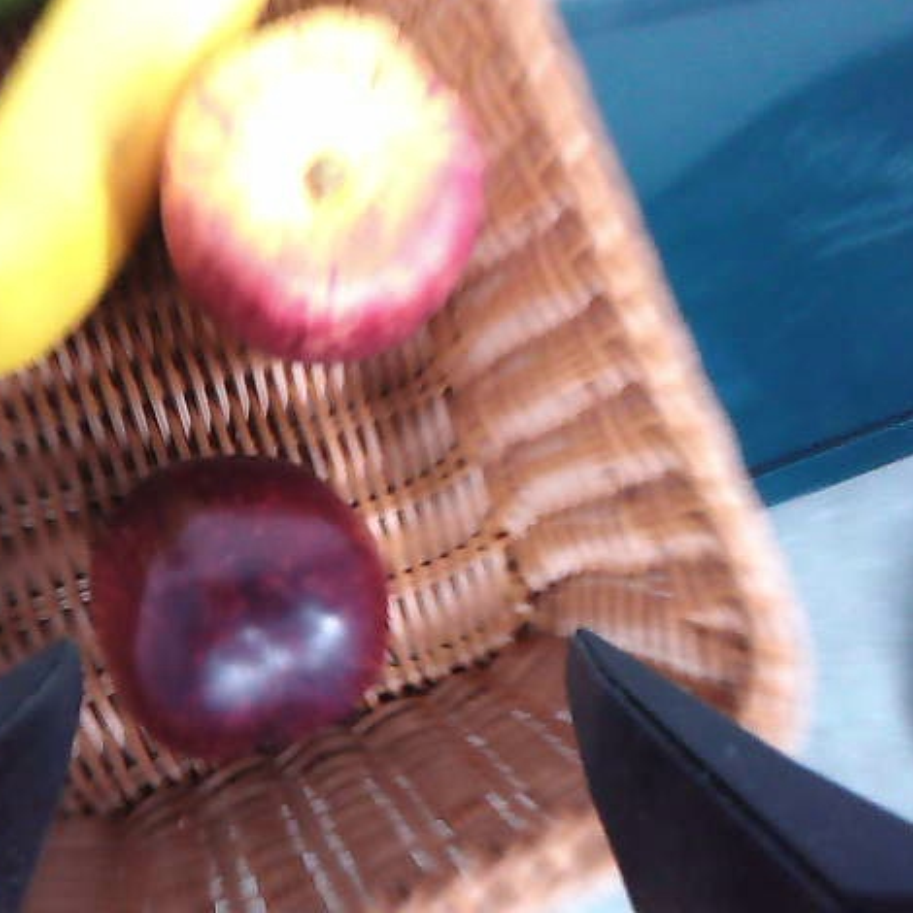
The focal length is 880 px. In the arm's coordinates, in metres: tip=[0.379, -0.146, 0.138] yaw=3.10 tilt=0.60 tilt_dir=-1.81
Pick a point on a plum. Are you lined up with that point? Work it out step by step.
Plum: pixel (239, 605)
Going straight down, the gripper lands at: (301, 659)
Gap right in the image ≈ -0.012 m
Gap up in the image ≈ 0.009 m
Image right, in the arm's axes = (cos(yaw), sin(yaw)) = (cos(3.10), sin(3.10)) = (-0.999, 0.042)
Image up, in the arm's axes = (-sin(yaw), cos(yaw)) = (-0.042, -0.999)
Move = gap right · image right + gap up · image up = -0.012 · (-0.999, 0.042) + 0.009 · (-0.042, -0.999) = (0.012, -0.009) m
Target = tip + move = (0.379, -0.146) + (0.012, -0.009) = (0.391, -0.155) m
Distance to move = √(0.012² + (-0.009)²) = 0.015 m
Lined up (within 0.02 m)? 0.015 < 0.02, so yes
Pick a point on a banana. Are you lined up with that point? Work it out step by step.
Banana: pixel (32, 175)
Going straight down, the gripper lands at: (301, 659)
Gap right in the image ≈ -0.055 m
Gap up in the image ≈ 0.095 m
Image right, in the arm's axes = (cos(yaw), sin(yaw)) = (cos(3.10), sin(3.10)) = (-0.999, 0.042)
Image up, in the arm's axes = (-sin(yaw), cos(yaw)) = (-0.042, -0.999)
Move = gap right · image right + gap up · image up = -0.055 · (-0.999, 0.042) + 0.095 · (-0.042, -0.999) = (0.051, -0.097) m
Target = tip + move = (0.379, -0.146) + (0.051, -0.097) = (0.430, -0.243) m
Distance to move = √(0.051² + (-0.097)²) = 0.110 m
Lined up (within 0.02 m)? 0.110 ≥ 0.02, so no
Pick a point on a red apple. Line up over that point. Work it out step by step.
Red apple: pixel (325, 183)
Going straight down, the gripper lands at: (301, 659)
Gap right in the image ≈ 0.003 m
Gap up in the image ≈ 0.092 m
Image right, in the arm's axes = (cos(yaw), sin(yaw)) = (cos(3.10), sin(3.10)) = (-0.999, 0.042)
Image up, in the arm's axes = (-sin(yaw), cos(yaw)) = (-0.042, -0.999)
Move = gap right · image right + gap up · image up = 0.003 · (-0.999, 0.042) + 0.092 · (-0.042, -0.999) = (-0.007, -0.092) m
Target = tip + move = (0.379, -0.146) + (-0.007, -0.092) = (0.372, -0.238) m
Distance to move = √((-0.007)² + (-0.092)²) = 0.092 m
Lined up to begin with (within 0.02 m)? 0.092 ≥ 0.02, so no
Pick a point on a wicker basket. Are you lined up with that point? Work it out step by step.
Wicker basket: pixel (622, 428)
Going straight down, the gripper lands at: (301, 659)
Gap right in the image ≈ 0.074 m
Gap up in the image ≈ 0.050 m
Image right, in the arm's axes = (cos(yaw), sin(yaw)) = (cos(3.10), sin(3.10)) = (-0.999, 0.042)
Image up, in the arm's axes = (-sin(yaw), cos(yaw)) = (-0.042, -0.999)
Move = gap right · image right + gap up · image up = 0.074 · (-0.999, 0.042) + 0.050 · (-0.042, -0.999) = (-0.076, -0.047) m
Target = tip + move = (0.379, -0.146) + (-0.076, -0.047) = (0.303, -0.193) m
Distance to move = √((-0.076)² + (-0.047)²) = 0.089 m
Lined up (within 0.02 m)? 0.089 ≥ 0.02, so no
